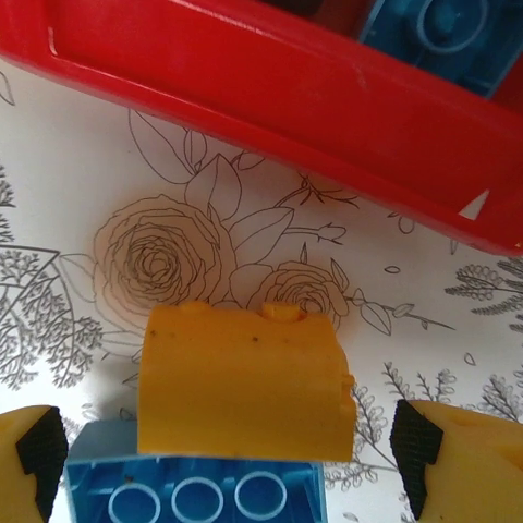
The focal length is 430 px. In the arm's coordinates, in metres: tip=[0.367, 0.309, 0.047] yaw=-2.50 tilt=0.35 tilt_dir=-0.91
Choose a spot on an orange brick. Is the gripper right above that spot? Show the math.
Orange brick: at (244, 379)
Going straight down, the gripper lands at: (228, 423)
Gap right in the picture ≈ 0.004 m
Gap up in the picture ≈ 0.010 m
Picture right, in the arm's axes = (cos(yaw), sin(yaw)) = (cos(-2.50), sin(-2.50)) = (-0.801, -0.598)
Picture up, in the arm's axes = (-sin(yaw), cos(yaw)) = (0.598, -0.801)
Move = gap right × picture right + gap up × picture up = 0.004 × (-0.801, -0.598) + 0.010 × (0.598, -0.801) = (0.003, -0.010) m
Target = tip + move = (0.367, 0.309) + (0.003, -0.010) = (0.370, 0.299) m
Length of the move = √(0.003² + (-0.010)²) = 0.010 m
Lined up (within 0.02 m)? 0.010 < 0.02, so yes
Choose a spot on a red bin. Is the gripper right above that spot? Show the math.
Red bin: at (231, 88)
Going straight down, the gripper lands at: (228, 423)
Gap right in the picture ≈ 0.002 m
Gap up in the picture ≈ 0.068 m
Picture right, in the arm's axes = (cos(yaw), sin(yaw)) = (cos(-2.50), sin(-2.50)) = (-0.801, -0.598)
Picture up, in the arm's axes = (-sin(yaw), cos(yaw)) = (0.598, -0.801)
Move = gap right × picture right + gap up × picture up = 0.002 × (-0.801, -0.598) + 0.068 × (0.598, -0.801) = (0.039, -0.056) m
Target = tip + move = (0.367, 0.309) + (0.039, -0.056) = (0.406, 0.253) m
Length of the move = √(0.039² + (-0.056)²) = 0.068 m
Lined up (within 0.02 m)? 0.068 ≥ 0.02, so no
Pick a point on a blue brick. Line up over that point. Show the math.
Blue brick: at (195, 494)
Going straight down, the gripper lands at: (228, 423)
Gap right in the picture ≈ -0.009 m
Gap up in the picture ≈ -0.025 m
Picture right, in the arm's axes = (cos(yaw), sin(yaw)) = (cos(-2.50), sin(-2.50)) = (-0.801, -0.598)
Picture up, in the arm's axes = (-sin(yaw), cos(yaw)) = (0.598, -0.801)
Move = gap right × picture right + gap up × picture up = -0.009 × (-0.801, -0.598) + (-0.025) × (0.598, -0.801) = (-0.008, 0.025) m
Target = tip + move = (0.367, 0.309) + (-0.008, 0.025) = (0.359, 0.334) m
Length of the move = √((-0.008)² + 0.025²) = 0.026 m
Already lined up (within 0.02 m)? 0.026 ≥ 0.02, so no
